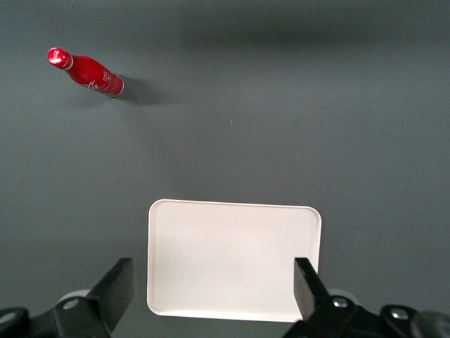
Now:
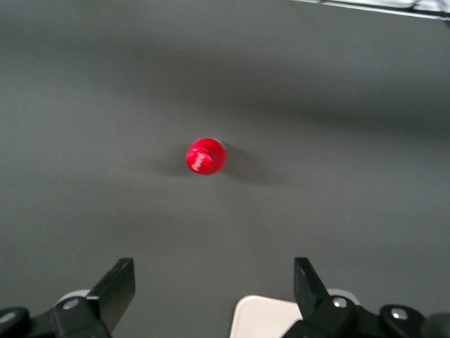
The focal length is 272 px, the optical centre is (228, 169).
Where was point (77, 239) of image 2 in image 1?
[10, 173]
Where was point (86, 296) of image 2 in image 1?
on the gripper
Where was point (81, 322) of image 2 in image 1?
on the gripper
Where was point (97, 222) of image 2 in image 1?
[25, 156]
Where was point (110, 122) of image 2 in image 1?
[24, 70]
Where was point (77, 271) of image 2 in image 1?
[14, 201]
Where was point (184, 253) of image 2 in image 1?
[100, 173]
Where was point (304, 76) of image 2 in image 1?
[178, 10]
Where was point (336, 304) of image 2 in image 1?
on the gripper
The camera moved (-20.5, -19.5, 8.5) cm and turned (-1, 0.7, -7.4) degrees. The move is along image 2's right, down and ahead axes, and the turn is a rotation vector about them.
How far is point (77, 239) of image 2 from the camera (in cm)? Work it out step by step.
Match in image 1: (10, 173)
Lens distortion: small
With the camera's turn undone = (10, 173) rotated by (1, -0.7, 7.4) degrees = (6, 140)
Shift in y = 140 - 239 = -99 px
Pixels from centre = 140 - 169 = -29 px
Depth = (focal length × move down - pixels from centre × move ahead) / shift = (272 × (-19.5) - (-29) × 8.5) / (-99) = (-5304 - (-246.5)) / (-99) = -5057.5 / (-99) = 51.1 cm
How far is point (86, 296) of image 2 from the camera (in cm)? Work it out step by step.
Match in image 1: it moves with the camera, so can't triangulate
Estimated depth ≈ 10.7 cm
